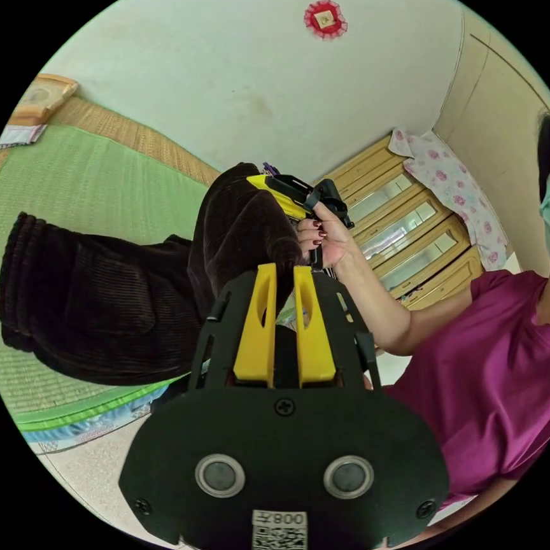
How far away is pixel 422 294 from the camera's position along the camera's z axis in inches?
76.79

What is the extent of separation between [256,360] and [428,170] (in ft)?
10.15

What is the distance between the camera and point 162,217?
0.65 meters

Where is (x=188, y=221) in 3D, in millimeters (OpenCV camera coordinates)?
(-418, -254, 790)

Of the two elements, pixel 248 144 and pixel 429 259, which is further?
pixel 429 259

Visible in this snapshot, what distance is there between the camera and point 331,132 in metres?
1.53

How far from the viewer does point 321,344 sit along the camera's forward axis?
7.3cm

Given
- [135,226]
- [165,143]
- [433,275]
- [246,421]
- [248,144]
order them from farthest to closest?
[433,275], [248,144], [165,143], [135,226], [246,421]

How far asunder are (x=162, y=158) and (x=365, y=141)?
2.42m

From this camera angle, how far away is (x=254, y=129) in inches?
47.26

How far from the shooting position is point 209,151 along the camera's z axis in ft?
3.96

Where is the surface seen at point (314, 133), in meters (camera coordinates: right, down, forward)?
(0.385, -1.454, 1.485)

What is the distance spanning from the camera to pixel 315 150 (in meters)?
1.73

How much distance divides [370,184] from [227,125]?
1950 millimetres

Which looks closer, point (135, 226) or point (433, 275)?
point (135, 226)

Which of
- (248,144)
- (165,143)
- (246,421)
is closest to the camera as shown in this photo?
(246,421)

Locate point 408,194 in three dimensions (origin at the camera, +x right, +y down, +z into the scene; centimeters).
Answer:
(184.6, -112.3, 190.9)

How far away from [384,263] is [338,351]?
8.477 feet

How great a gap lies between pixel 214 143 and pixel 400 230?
2.42 meters

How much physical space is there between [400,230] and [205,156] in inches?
96.67

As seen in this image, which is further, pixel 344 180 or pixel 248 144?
pixel 344 180

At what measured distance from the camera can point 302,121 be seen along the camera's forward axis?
50.58 inches

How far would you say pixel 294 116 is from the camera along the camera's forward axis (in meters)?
1.21
